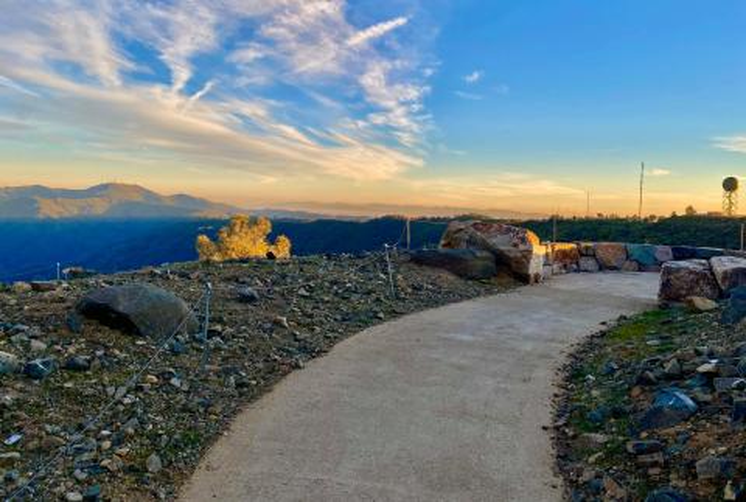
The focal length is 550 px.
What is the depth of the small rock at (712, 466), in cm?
490.2
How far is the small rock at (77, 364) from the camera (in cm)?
737.9
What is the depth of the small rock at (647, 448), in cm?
569.1
